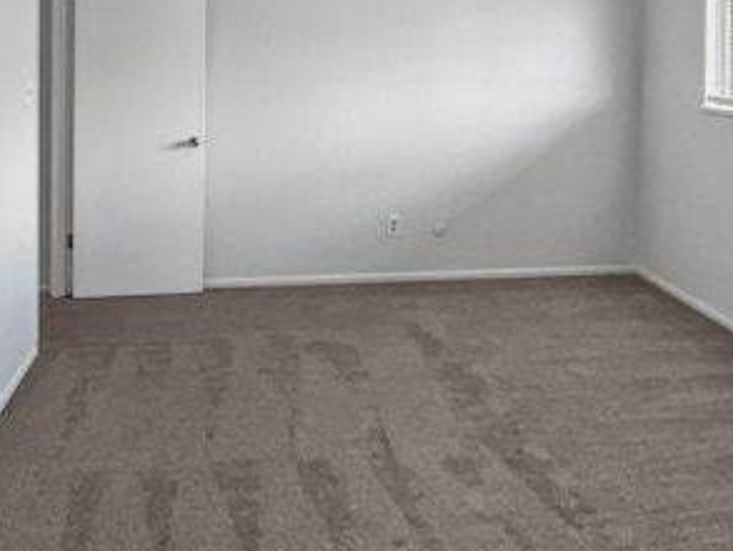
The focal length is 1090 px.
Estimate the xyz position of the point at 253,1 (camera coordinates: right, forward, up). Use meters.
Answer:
(-0.67, 6.36, 1.62)

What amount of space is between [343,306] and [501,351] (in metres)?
1.19

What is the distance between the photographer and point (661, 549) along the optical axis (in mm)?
3137

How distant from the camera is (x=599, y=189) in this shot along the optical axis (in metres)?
6.90

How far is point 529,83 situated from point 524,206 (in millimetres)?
764

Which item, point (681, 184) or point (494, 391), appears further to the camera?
point (681, 184)

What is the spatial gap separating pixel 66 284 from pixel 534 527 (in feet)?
12.5

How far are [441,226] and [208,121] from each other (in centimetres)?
157

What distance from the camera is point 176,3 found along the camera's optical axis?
6.12 m

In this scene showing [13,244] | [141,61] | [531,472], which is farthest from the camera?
[141,61]

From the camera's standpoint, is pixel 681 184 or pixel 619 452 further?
pixel 681 184

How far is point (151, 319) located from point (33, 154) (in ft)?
4.21

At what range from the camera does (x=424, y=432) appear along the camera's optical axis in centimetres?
413

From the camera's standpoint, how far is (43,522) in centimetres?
333

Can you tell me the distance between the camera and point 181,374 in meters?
4.84

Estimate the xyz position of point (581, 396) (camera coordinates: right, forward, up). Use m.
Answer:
(0.89, 4.56, -0.50)

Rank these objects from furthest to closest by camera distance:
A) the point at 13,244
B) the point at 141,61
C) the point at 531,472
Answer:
1. the point at 141,61
2. the point at 13,244
3. the point at 531,472

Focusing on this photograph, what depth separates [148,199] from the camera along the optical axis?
247 inches

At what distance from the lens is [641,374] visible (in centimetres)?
487

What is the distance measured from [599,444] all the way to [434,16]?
3380 millimetres

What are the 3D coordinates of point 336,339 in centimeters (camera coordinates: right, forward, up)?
(-15, 544, -31)

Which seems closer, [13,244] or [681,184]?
[13,244]

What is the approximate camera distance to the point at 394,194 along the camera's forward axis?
22.0 ft
